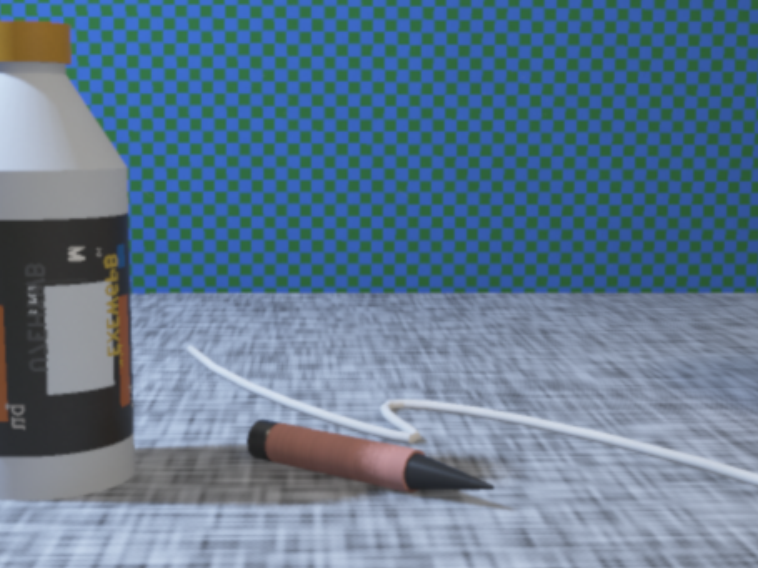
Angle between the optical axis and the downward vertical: 83°
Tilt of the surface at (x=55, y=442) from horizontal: 90°
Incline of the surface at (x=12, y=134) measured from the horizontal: 58°
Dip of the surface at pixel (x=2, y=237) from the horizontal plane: 90°
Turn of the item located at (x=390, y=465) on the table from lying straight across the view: 37°
